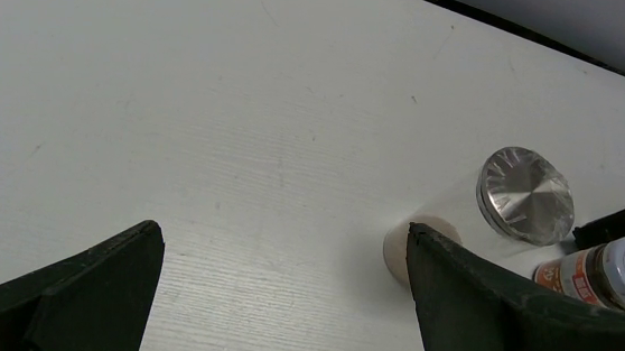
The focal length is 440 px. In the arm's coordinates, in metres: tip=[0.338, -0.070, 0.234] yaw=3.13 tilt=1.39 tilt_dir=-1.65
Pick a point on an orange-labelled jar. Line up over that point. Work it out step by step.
Orange-labelled jar: pixel (608, 273)
Spot straight below the gripper: (202, 334)
Gap right in the image: about 0.314 m
Gap up in the image: about 0.050 m
Image right, in the arm's axes = (cos(yaw), sin(yaw)) = (cos(3.13), sin(3.13)) = (-1.000, 0.012)
Image up, in the arm's axes = (-sin(yaw), cos(yaw)) = (-0.012, -1.000)
Move = gap right * image right + gap up * image up = 0.314 * (-1.000, 0.012) + 0.050 * (-0.012, -1.000) = (-0.315, -0.046) m
New position = tip + move = (0.338, -0.070) + (-0.315, -0.046) = (0.023, -0.116) m
Distance to move = sqrt((-0.315)^2 + (-0.046)^2) = 0.318 m
Lined up already (within 0.02 m)? 0.318 >= 0.02, so no
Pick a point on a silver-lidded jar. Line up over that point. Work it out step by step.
Silver-lidded jar: pixel (525, 195)
Spot straight below the gripper: (202, 334)
Gap right in the image: about 0.176 m
Gap up in the image: about 0.069 m
Image right, in the arm's axes = (cos(yaw), sin(yaw)) = (cos(3.13), sin(3.13)) = (-1.000, 0.012)
Image up, in the arm's axes = (-sin(yaw), cos(yaw)) = (-0.012, -1.000)
Move = gap right * image right + gap up * image up = 0.176 * (-1.000, 0.012) + 0.069 * (-0.012, -1.000) = (-0.177, -0.067) m
New position = tip + move = (0.338, -0.070) + (-0.177, -0.067) = (0.161, -0.137) m
Distance to move = sqrt((-0.177)^2 + (-0.067)^2) = 0.189 m
Lined up already (within 0.02 m)? 0.189 >= 0.02, so no
